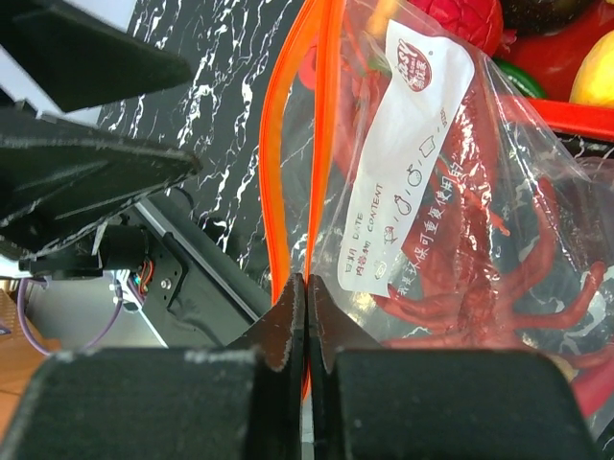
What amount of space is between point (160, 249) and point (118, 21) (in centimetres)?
40.0

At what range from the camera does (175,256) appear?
49.5 cm

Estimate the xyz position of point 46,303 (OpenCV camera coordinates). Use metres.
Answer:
(-0.513, 0.135, 0.722)

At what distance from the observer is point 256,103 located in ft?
1.42

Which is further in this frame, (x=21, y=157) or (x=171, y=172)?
(x=171, y=172)

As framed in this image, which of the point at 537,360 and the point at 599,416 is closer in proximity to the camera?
the point at 537,360

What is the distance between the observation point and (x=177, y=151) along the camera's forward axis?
156mm

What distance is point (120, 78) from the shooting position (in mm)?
195

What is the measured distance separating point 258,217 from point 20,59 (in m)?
0.27

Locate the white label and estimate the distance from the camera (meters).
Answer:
(413, 144), 0.187 meters

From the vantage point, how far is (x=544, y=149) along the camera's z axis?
0.699ft

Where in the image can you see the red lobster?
[480,287]

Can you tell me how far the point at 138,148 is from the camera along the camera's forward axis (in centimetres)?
14.6

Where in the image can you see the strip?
[326,105]

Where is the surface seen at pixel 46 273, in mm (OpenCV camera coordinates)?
(-295, 44, 415)

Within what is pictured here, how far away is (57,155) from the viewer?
136 millimetres

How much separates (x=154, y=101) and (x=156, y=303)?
294 mm

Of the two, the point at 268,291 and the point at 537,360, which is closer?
the point at 537,360

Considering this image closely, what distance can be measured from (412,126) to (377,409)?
6.85 inches

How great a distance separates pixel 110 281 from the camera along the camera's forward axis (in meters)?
0.59
